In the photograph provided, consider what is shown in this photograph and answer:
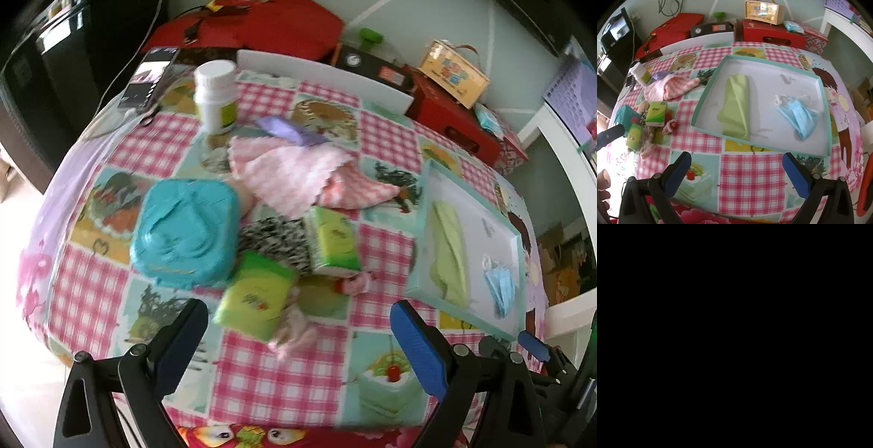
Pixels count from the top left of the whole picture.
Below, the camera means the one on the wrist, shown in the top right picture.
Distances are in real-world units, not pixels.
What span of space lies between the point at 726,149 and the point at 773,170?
99 millimetres

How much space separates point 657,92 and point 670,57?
8.83 inches

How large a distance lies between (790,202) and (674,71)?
0.502 metres

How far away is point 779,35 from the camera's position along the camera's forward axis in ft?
1.315

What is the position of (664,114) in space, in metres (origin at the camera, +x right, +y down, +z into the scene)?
(-0.161, 0.004, 0.210)

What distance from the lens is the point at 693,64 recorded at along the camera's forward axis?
33.7 cm

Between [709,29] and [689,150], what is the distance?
487mm

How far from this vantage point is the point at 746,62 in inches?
11.72

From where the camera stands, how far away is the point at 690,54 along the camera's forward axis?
369mm

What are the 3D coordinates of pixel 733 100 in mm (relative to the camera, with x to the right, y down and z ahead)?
(-4, -26, 243)

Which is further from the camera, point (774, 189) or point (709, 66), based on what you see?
point (709, 66)

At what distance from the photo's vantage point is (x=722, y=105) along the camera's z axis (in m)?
0.242

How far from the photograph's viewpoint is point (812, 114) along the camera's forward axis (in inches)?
7.36

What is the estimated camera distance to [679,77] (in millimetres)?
284

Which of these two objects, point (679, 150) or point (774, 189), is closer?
point (774, 189)

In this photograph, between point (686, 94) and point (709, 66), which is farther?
point (709, 66)

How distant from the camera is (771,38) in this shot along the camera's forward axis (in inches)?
16.64
